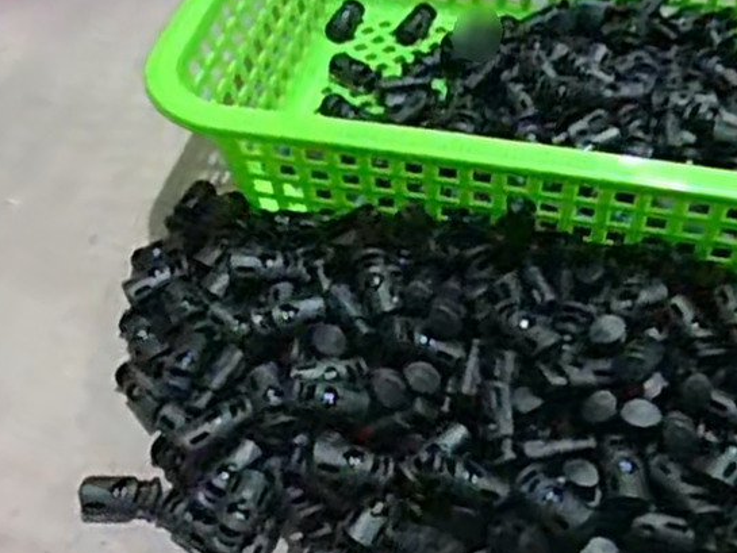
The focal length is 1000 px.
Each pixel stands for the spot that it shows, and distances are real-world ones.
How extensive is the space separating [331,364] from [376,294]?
32mm

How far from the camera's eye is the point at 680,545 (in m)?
0.305

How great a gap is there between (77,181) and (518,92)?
0.208m

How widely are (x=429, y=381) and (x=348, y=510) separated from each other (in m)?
0.050

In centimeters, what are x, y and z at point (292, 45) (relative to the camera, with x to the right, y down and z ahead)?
(-3.8, -11.6, 49.8)

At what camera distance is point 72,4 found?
56.3 centimetres

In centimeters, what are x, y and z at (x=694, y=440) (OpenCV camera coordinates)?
(10.5, 5.3, 32.2)

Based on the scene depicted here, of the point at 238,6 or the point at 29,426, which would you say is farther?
the point at 238,6

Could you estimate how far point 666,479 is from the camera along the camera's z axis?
0.317m

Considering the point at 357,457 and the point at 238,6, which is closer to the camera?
the point at 357,457

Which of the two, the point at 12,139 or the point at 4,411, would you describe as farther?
the point at 12,139

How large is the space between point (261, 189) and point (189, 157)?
6.7 cm

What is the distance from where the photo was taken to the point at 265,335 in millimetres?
358

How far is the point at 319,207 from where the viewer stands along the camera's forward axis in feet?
1.374

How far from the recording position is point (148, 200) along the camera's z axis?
0.457 m

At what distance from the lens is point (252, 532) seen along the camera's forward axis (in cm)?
32.7

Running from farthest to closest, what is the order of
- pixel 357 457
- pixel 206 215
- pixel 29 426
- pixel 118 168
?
pixel 118 168 > pixel 206 215 > pixel 29 426 > pixel 357 457

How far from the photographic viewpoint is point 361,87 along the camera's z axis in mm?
496

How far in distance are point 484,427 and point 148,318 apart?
14.6cm

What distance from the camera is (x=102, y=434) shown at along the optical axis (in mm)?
372

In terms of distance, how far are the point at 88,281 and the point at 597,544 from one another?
0.236 metres

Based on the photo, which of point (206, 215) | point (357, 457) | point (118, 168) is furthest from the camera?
point (118, 168)

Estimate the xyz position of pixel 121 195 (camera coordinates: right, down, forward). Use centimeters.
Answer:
(-11.4, -3.7, 46.0)
